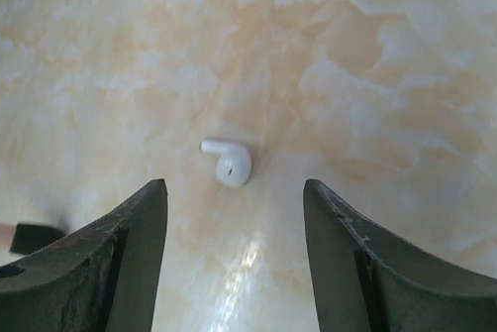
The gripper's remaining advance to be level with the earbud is 3.3 cm.
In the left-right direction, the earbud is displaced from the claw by 0.2 cm to the left.
